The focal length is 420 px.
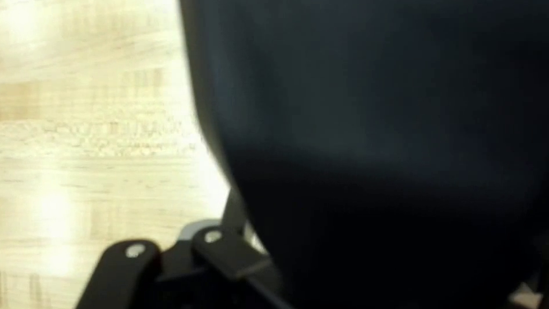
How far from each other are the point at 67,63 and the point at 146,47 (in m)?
0.063

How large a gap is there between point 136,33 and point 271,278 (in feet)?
0.729

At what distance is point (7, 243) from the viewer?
311 millimetres

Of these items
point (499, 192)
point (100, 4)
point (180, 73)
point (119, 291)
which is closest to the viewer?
point (499, 192)

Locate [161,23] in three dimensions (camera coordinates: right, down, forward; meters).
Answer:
(-0.069, -0.080, 0.261)

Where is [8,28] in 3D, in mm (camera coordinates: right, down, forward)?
(-187, -89, 307)

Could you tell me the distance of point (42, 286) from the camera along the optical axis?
0.984 ft

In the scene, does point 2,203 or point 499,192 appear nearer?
point 499,192

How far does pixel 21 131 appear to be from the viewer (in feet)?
0.998

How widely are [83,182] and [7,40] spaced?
0.395ft

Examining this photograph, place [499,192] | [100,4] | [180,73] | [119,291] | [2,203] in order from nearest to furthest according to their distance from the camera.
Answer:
[499,192] < [119,291] < [180,73] < [100,4] < [2,203]

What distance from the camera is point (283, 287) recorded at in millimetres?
87

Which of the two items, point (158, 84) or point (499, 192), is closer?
point (499, 192)

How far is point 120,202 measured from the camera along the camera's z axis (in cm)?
27.4

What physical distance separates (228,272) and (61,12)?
0.264 meters

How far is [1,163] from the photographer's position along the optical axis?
1.024ft

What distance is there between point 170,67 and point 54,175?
4.49 inches

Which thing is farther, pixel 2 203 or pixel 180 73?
pixel 2 203

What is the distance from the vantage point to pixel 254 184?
2.60 inches

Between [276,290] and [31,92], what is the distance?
28.0 cm

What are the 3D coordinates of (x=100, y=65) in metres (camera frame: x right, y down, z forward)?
(-0.112, -0.058, 0.278)

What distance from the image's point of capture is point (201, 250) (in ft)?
0.356

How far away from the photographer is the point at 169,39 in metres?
0.258
